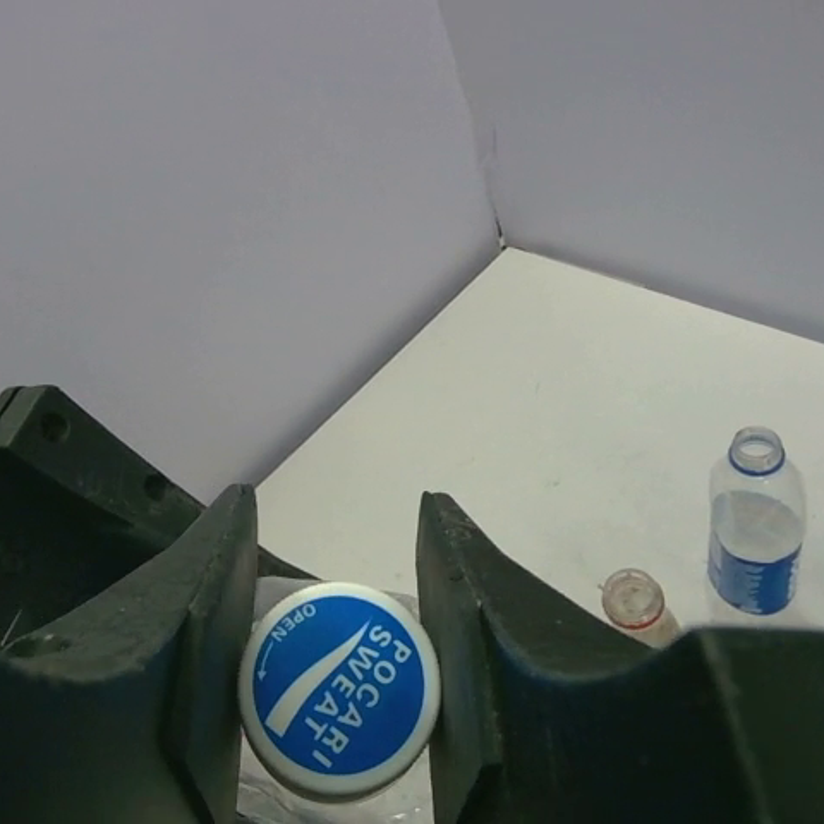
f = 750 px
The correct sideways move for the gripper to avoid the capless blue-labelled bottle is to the left.
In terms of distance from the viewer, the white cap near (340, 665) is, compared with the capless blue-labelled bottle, closer.
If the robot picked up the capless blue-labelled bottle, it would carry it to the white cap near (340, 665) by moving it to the left in the frame.
